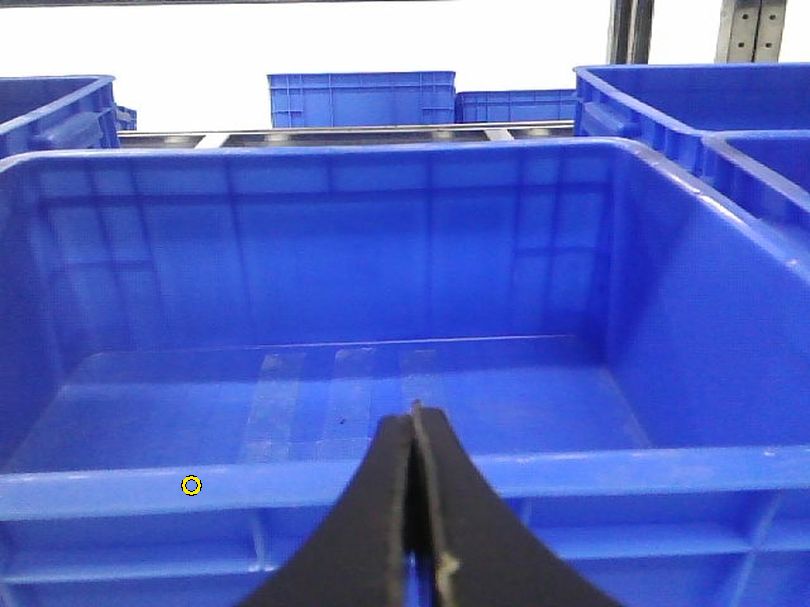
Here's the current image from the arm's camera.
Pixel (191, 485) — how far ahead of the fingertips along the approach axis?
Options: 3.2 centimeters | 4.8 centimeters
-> 3.2 centimeters
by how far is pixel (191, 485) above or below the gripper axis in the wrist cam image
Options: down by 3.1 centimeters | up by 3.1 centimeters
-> down by 3.1 centimeters
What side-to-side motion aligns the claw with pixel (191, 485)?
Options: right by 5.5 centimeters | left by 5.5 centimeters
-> left by 5.5 centimeters
